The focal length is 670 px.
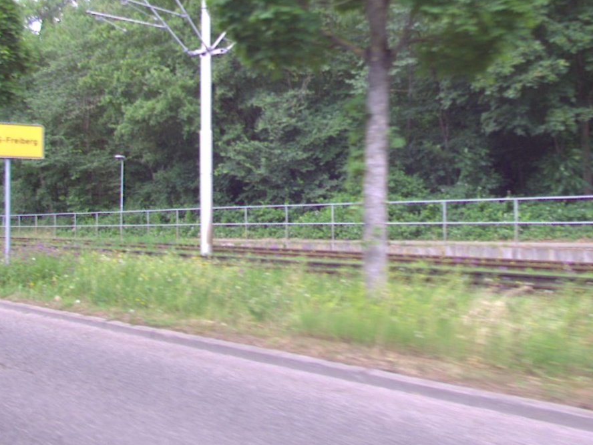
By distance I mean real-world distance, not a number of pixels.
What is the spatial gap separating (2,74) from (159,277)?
35.4ft

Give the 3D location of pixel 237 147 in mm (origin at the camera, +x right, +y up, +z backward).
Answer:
(-2538, 3145, -28811)

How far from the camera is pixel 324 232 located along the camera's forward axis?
951 inches

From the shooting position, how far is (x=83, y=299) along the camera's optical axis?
988 centimetres

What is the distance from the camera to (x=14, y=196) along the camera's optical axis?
139ft

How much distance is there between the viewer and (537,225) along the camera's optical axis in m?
19.7

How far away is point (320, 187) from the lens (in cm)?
2621

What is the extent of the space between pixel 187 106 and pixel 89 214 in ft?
47.4

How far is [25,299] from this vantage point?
34.6 feet

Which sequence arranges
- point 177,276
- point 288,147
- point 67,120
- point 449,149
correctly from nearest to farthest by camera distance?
point 177,276
point 449,149
point 288,147
point 67,120

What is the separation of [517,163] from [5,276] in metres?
20.3

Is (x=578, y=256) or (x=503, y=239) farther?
(x=503, y=239)

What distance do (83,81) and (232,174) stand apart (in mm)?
13459

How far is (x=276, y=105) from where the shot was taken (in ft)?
84.3

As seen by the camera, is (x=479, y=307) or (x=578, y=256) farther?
(x=578, y=256)

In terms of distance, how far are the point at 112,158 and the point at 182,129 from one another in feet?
42.2

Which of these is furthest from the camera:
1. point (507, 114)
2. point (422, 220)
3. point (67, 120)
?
point (67, 120)

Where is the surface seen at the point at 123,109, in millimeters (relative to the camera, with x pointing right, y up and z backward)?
(-7615, 4875, -29616)

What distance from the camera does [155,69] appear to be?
28664mm

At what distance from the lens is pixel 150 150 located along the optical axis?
1400 inches

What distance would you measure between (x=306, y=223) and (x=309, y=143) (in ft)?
12.0

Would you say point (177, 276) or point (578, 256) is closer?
point (177, 276)

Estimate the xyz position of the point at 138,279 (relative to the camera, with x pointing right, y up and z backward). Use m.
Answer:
(-2.28, -0.80, -9.75)
